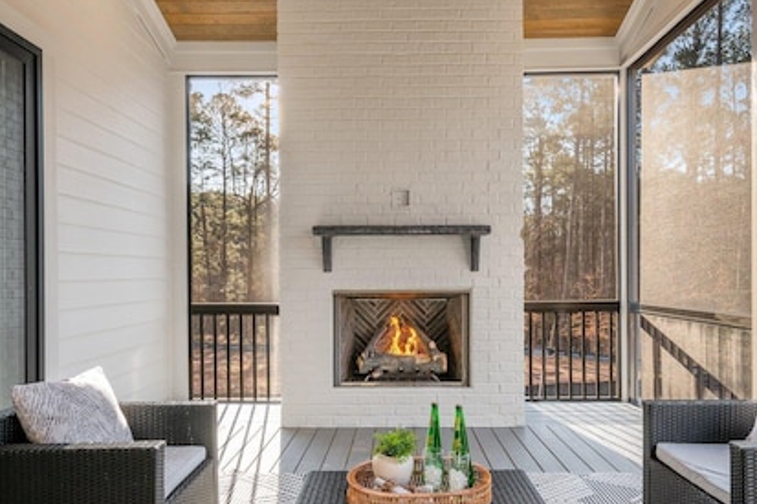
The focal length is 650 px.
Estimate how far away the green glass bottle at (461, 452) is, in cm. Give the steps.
Endpoints: (458, 404), (463, 489)
Physical size ≈ 29.1 cm
Apparent size = √((463 − 458)² + (489 − 404)²) = 85 px
Depth = focal length × physical size / apparent size = 650 × 29.1 / 85 = 222.5 cm
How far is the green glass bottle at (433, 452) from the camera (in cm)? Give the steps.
Endpoints: (434, 402), (434, 491)
Physical size ≈ 30.2 cm
Apparent size = 491 − 402 = 89 px
Depth = focal length × physical size / apparent size = 650 × 30.2 / 89 = 220.6 cm
